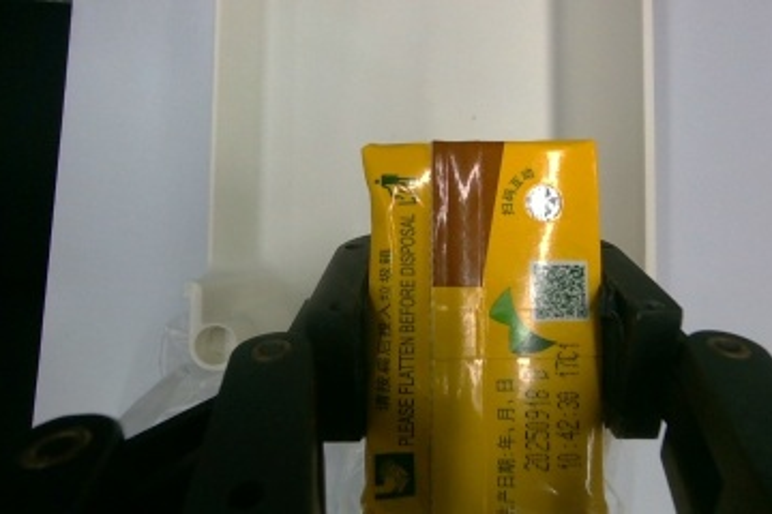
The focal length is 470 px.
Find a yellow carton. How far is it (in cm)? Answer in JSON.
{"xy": [483, 440], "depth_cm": 7.9}
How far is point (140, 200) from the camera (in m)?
0.262
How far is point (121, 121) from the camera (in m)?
0.265
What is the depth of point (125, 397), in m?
0.253
